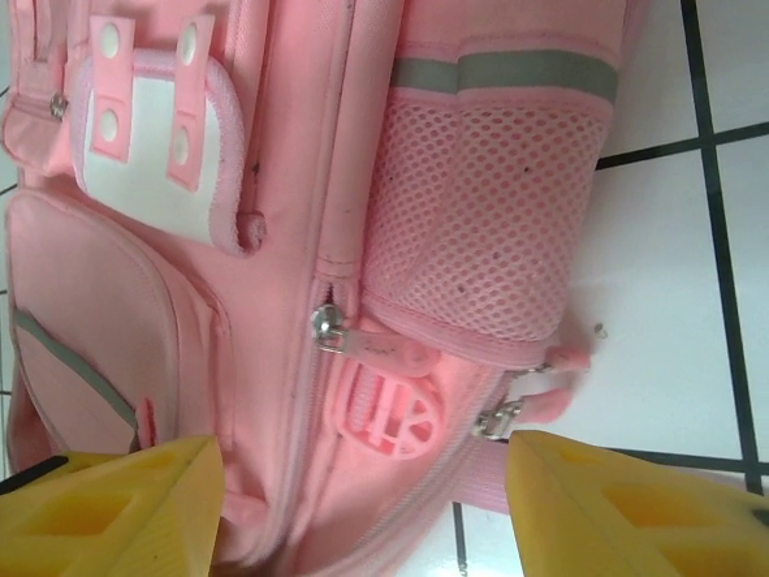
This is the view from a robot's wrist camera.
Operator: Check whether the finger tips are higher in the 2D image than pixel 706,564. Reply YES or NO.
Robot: YES.
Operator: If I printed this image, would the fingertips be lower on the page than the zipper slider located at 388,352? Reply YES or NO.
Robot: YES.
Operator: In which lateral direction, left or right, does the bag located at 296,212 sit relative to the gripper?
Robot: It's left for the bag located at 296,212.
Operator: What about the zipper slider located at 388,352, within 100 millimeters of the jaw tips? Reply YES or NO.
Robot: YES.
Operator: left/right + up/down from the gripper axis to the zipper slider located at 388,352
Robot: The gripper should go 0.9 centimeters to the right and 2.2 centimeters down.
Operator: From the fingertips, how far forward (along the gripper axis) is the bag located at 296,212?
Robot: Looks like 8.4 centimeters.
